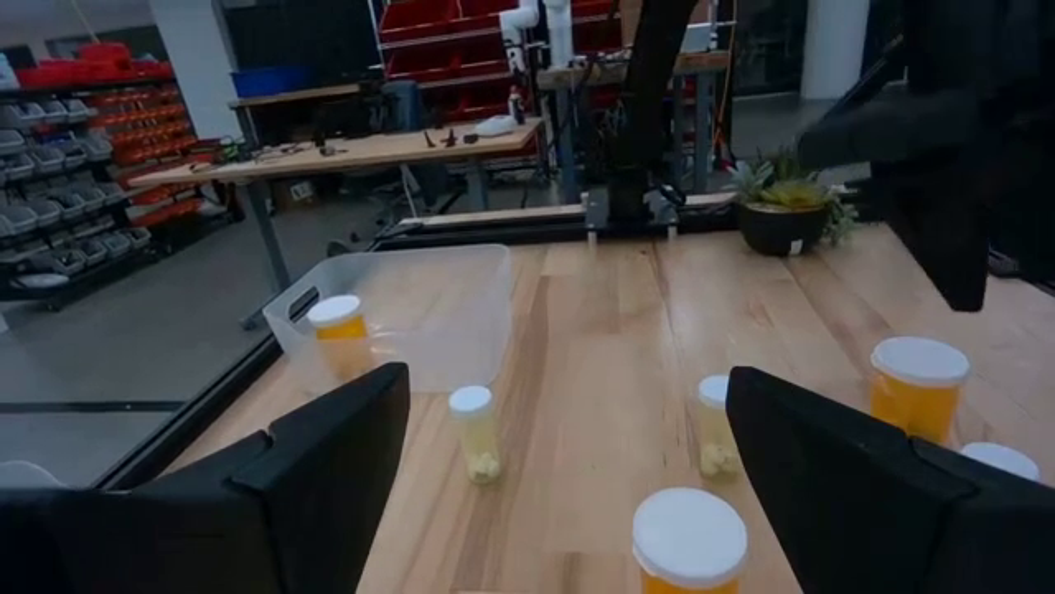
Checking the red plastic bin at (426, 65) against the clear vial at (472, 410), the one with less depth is the clear vial.
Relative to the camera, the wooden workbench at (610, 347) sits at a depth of 48.0 centimeters.
